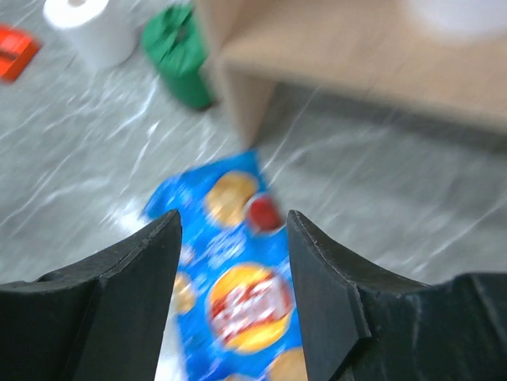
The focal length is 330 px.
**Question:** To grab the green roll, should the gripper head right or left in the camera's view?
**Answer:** left

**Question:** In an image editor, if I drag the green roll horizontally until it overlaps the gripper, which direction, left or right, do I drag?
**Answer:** right

